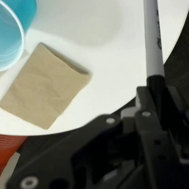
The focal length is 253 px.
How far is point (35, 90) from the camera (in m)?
0.461
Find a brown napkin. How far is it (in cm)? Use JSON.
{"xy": [44, 87], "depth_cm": 45.6}
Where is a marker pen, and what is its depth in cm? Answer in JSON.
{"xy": [153, 28], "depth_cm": 18.4}
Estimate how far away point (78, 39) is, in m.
0.411
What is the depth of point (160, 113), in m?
0.150
